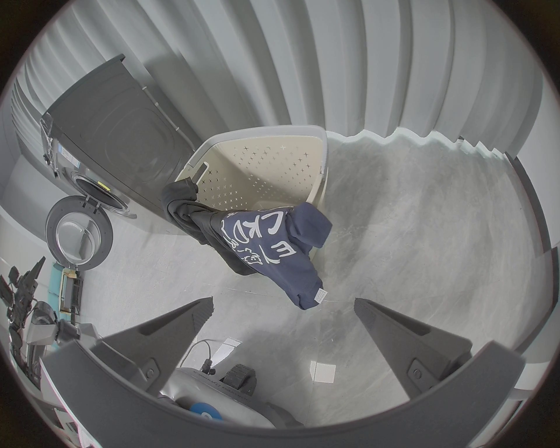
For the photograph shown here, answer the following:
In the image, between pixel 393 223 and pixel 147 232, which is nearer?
pixel 393 223

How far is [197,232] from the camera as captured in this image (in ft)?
1.206

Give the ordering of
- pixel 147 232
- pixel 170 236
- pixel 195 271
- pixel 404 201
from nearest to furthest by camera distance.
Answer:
pixel 404 201, pixel 195 271, pixel 170 236, pixel 147 232

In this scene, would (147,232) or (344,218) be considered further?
(147,232)

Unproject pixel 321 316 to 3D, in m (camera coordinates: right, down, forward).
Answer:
(0.132, 0.300, 0.434)

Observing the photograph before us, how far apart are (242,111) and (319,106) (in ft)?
1.302

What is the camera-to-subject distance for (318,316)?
0.437 m

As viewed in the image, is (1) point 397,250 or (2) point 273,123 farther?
(2) point 273,123

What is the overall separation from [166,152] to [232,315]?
0.737 m

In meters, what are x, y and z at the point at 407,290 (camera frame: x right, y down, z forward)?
(0.414, 0.221, 0.380)

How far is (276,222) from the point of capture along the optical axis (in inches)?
7.57

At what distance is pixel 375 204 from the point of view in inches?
21.39

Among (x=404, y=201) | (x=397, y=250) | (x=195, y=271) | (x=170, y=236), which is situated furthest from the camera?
(x=170, y=236)

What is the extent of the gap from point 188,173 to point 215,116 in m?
0.518

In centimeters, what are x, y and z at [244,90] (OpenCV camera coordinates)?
(-17.6, -65.1, 58.5)

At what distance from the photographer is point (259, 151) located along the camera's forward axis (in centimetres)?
41.6

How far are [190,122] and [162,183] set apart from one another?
0.435 metres

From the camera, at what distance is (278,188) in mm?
566

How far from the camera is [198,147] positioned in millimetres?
733

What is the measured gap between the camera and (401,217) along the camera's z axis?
0.488 m

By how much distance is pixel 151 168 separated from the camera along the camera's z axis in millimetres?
473

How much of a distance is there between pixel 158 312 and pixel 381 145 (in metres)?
1.503

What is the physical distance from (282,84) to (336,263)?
2.652ft
